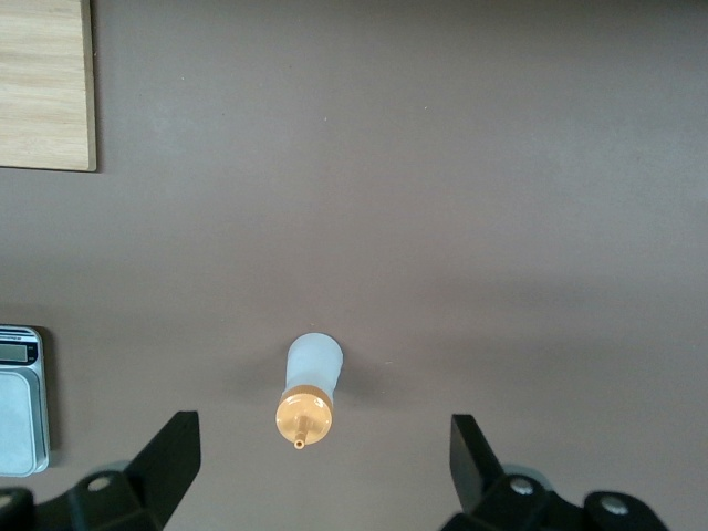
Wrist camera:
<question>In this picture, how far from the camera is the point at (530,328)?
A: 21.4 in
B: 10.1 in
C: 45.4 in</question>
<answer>A</answer>
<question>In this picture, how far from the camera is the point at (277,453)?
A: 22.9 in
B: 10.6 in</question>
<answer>A</answer>
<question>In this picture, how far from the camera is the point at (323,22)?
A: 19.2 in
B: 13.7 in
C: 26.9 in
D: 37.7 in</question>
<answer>A</answer>
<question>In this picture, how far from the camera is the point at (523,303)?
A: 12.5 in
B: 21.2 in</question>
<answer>B</answer>
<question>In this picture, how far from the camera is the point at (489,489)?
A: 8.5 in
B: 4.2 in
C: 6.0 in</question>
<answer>B</answer>
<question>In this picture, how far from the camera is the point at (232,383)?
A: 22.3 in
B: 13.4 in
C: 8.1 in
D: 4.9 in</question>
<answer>A</answer>
